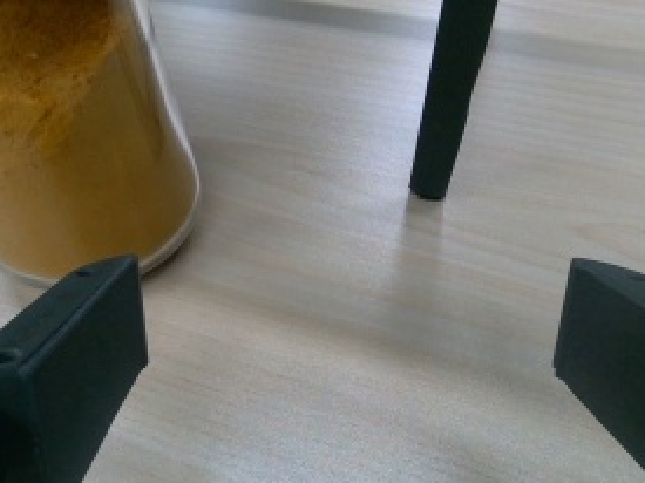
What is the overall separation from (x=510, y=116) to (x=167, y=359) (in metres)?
0.179

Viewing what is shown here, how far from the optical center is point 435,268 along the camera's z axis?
17.4cm

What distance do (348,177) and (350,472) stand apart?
114 mm

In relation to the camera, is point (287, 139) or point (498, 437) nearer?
point (498, 437)

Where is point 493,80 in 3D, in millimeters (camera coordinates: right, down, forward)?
(83, -79, 253)

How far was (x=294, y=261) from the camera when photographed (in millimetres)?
176

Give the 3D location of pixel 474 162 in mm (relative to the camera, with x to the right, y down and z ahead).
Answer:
(62, -32, 211)

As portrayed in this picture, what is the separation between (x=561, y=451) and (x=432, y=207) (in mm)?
92

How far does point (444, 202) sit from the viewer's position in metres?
0.195

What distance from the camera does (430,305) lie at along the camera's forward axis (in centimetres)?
16.4

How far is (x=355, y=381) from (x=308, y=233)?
59 mm

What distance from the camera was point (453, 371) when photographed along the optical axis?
0.149 m

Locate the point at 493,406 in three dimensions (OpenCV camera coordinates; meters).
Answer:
(0.047, 0.045, 0.142)

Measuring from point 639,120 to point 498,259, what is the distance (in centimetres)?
11.2

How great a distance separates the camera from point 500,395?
0.471 feet

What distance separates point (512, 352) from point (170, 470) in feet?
0.333

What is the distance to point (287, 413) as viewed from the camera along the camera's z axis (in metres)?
0.139

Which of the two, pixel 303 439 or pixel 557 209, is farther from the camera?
pixel 557 209

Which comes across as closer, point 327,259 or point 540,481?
point 540,481

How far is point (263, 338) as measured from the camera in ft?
0.509

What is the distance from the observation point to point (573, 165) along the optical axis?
209 mm
